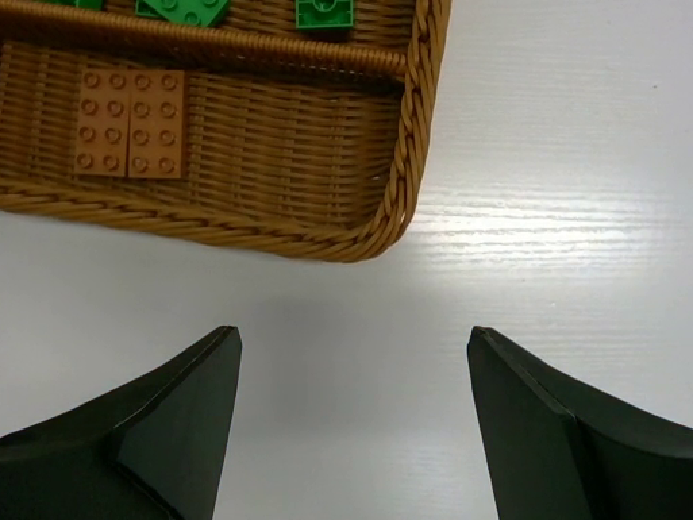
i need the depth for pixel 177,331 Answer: 33.1 cm.
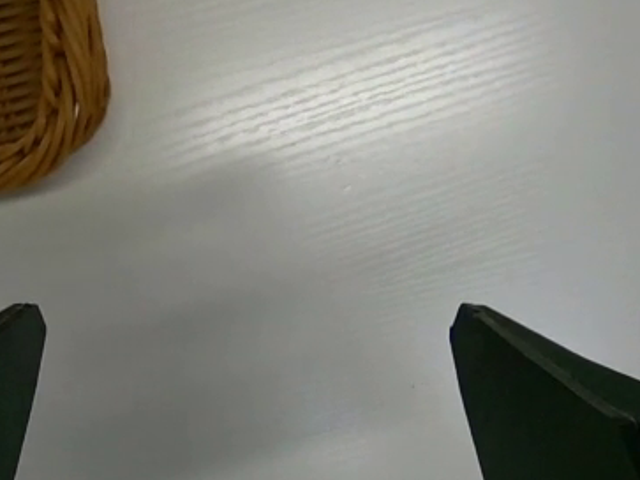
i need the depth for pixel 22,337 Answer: 13.2 cm.
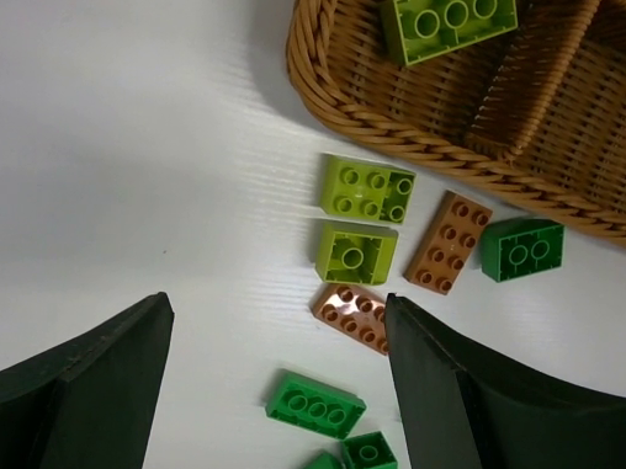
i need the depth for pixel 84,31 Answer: 22.7 cm.
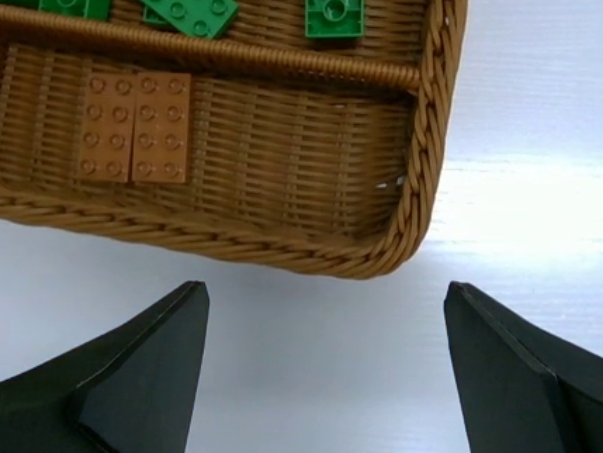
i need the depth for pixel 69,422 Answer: 7.3 cm.
